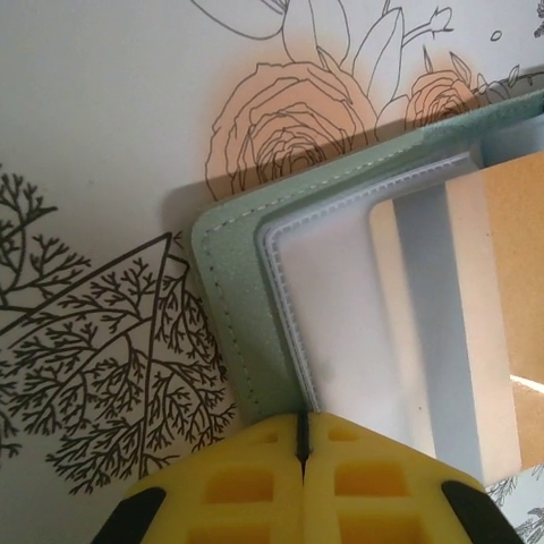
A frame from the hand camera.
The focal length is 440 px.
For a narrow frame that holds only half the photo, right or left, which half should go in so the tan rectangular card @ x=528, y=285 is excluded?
left
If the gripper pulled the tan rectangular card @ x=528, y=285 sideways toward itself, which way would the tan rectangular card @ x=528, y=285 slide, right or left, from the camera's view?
left
